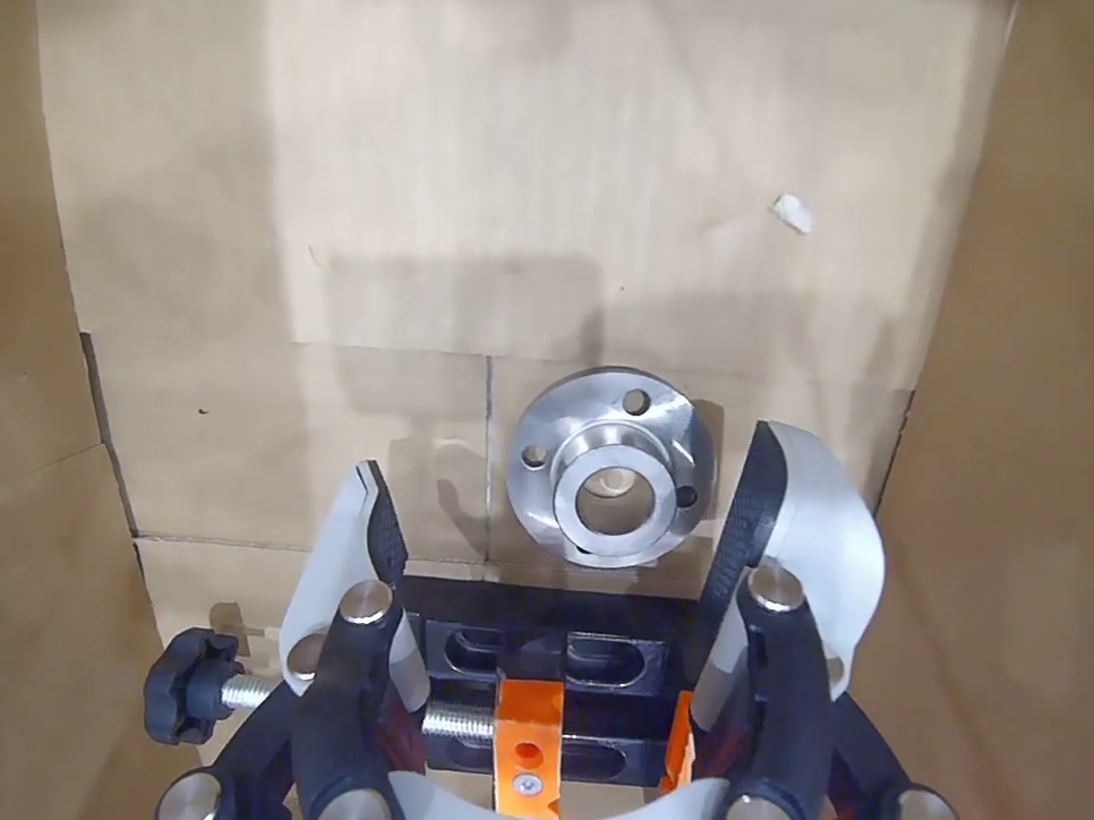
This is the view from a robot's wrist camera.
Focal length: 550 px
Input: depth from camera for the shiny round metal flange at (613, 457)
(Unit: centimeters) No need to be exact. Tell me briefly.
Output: Measured from the camera, the shiny round metal flange at (613, 457) is 14 centimeters away.
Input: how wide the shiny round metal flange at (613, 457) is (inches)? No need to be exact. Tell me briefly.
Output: For the shiny round metal flange at (613, 457), the width is 2 inches.
